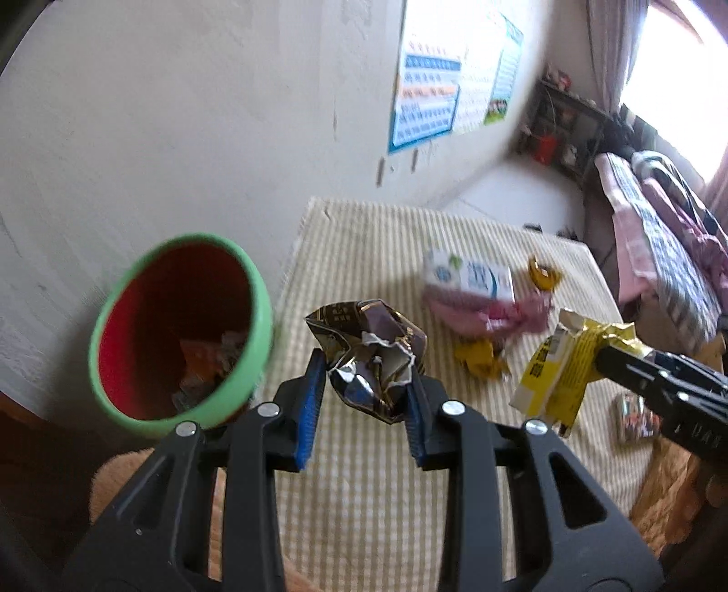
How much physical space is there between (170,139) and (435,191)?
1013 millimetres

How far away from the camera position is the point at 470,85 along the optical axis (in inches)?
30.87

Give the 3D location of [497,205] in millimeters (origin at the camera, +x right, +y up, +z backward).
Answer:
(723, 431, -1320)

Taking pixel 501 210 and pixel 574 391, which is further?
pixel 501 210

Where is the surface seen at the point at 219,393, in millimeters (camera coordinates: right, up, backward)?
(-120, -90, -202)

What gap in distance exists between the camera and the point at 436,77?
0.624 meters

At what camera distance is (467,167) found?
1228 millimetres

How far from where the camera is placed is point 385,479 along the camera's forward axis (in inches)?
7.69

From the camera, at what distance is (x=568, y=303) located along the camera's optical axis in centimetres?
33.4

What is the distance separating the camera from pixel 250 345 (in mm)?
232

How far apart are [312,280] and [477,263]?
0.638 ft

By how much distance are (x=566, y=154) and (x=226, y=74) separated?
8.486ft

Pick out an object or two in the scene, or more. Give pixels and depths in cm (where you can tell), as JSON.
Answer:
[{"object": "bed", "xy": [660, 237]}, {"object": "crumpled brown foil wrapper", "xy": [371, 351], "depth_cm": 10.4}, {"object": "green-rimmed red bin", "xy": [182, 328], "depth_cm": 39.0}]

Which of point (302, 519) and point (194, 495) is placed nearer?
point (194, 495)

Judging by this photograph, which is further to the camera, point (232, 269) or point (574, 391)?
point (232, 269)

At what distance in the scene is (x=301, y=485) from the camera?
7.30 inches

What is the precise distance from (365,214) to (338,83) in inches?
11.11

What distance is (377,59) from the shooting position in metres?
0.445
